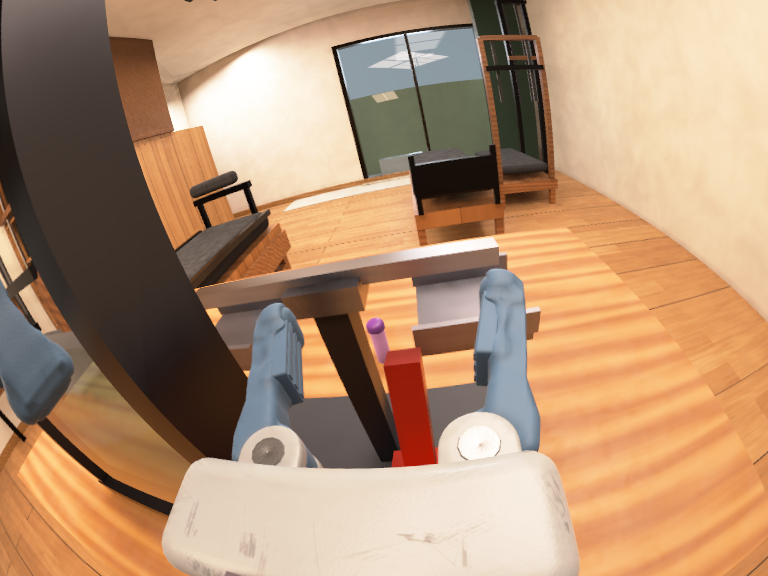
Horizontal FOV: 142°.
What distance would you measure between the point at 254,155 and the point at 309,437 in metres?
5.942

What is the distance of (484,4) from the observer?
3.162 meters

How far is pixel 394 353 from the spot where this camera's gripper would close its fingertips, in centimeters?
3.0

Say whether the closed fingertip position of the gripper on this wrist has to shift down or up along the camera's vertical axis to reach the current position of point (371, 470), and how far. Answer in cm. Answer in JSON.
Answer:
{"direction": "down", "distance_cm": 2.2}

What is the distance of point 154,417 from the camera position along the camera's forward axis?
0.088 m

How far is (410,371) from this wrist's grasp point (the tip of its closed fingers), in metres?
0.031

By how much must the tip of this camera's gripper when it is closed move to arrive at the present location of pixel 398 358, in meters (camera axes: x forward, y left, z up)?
(0.014, -0.006, -0.023)

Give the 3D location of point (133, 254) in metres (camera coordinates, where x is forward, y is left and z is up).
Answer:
(0.084, 0.088, 0.012)

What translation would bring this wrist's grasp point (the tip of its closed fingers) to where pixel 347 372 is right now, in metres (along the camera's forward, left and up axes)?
(0.105, 0.028, -0.056)

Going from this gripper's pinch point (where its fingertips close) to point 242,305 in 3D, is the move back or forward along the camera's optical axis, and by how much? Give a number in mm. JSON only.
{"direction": "forward", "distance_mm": 134}

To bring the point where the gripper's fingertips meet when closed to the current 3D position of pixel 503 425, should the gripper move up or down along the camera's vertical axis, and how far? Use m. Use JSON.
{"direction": "down", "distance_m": 0.022}

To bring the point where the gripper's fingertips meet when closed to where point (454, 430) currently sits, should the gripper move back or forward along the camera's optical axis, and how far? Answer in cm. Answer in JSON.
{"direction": "back", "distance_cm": 6.0}

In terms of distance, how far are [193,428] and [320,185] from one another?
577.2 cm

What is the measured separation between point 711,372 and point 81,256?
1.973 metres

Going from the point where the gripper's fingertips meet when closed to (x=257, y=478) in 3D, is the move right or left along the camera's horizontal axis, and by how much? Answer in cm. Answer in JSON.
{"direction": "left", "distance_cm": 2.3}

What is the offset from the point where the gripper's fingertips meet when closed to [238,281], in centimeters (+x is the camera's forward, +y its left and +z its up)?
(8.7, 10.7, 1.3)

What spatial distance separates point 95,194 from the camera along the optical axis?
67mm

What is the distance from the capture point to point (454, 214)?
7.048 feet

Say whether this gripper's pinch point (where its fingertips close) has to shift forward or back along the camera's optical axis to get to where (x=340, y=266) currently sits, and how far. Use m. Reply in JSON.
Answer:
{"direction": "forward", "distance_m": 0.069}

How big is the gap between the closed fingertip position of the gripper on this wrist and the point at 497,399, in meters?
0.063
